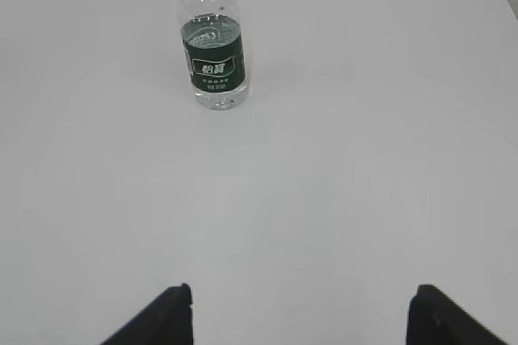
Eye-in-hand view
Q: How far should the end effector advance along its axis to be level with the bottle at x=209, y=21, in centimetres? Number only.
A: 37.8
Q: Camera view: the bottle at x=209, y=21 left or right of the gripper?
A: left
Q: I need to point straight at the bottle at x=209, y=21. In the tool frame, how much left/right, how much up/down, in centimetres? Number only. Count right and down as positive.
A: -7.7, -5.1
